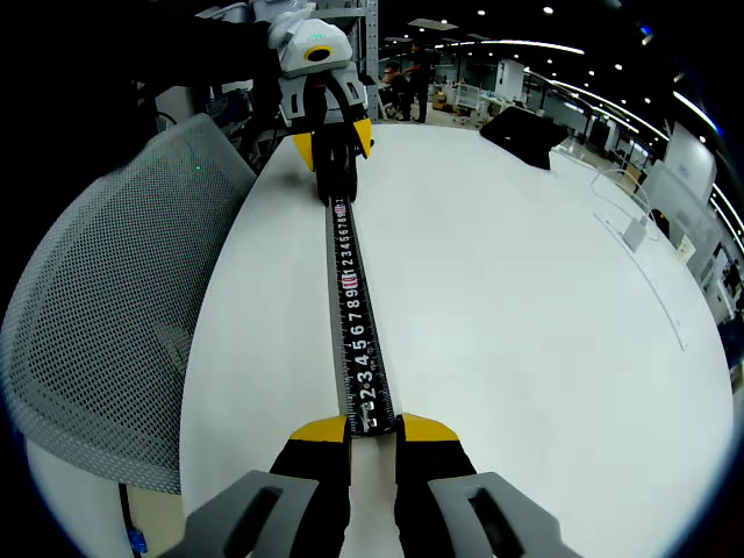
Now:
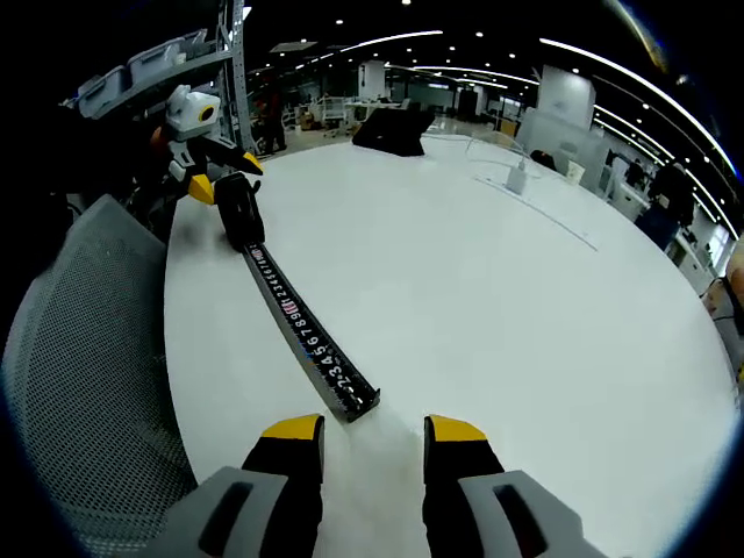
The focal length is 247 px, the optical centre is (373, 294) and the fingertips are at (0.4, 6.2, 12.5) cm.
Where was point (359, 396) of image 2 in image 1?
[375, 417]
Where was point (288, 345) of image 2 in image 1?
[329, 321]
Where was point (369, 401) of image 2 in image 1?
[383, 428]
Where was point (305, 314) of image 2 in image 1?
[362, 294]
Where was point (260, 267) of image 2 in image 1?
[337, 226]
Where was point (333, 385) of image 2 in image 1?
[354, 392]
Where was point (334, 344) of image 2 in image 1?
[377, 343]
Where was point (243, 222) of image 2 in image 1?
[335, 173]
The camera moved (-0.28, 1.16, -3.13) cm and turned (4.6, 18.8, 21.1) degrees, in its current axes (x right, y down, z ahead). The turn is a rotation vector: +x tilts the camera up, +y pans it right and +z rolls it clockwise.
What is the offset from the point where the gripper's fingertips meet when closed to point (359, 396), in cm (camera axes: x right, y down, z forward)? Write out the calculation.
In image 1: (375, 417)
Lens distortion: small
With the camera's turn undone = (375, 417) rotated by (-4.6, -18.8, -21.1) degrees = (344, 451)
Parallax in y = 451 - 396 = 55 px
Pixels from centre = 451 - 294 = 157 px
Depth = (focal length * move down - pixels from centre * move ahead) / parallax = (247 * 1.16 - 157 * (-3.13)) / 55 = (286.52 - (-491.41)) / 55 = 777.93 / 55 = 14.1 cm
Right of the camera: about -0.9 cm
Down from the camera: about 6.2 cm
From the fingertips = (right, down, depth) - fingertips = (-0.9, 6.2, 14.1) - (0.4, 6.2, 12.5) = (-1.3, 0.0, 1.6) cm
Between the fingers? no
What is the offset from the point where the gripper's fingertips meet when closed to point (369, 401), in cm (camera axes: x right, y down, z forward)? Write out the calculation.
In image 1: (383, 428)
Lens distortion: large, but it has little effect on this depth
With the camera's turn undone = (383, 428) rotated by (-4.6, -18.8, -21.1) degrees = (356, 457)
Parallax in y = 457 - 401 = 56 px
Pixels from centre = 457 - 294 = 163 px
Depth = (focal length * move down - pixels from centre * move ahead) / parallax = (247 * 1.16 - 163 * (-3.13)) / 56 = (286.52 - (-510.19)) / 56 = 796.71 / 56 = 14.2 cm
Right of the camera: about -0.3 cm
Down from the camera: about 6.6 cm
From the fingertips = (right, down, depth) - fingertips = (-0.3, 6.6, 14.2) - (0.4, 6.2, 12.5) = (-0.7, 0.4, 1.7) cm
Between the fingers? no
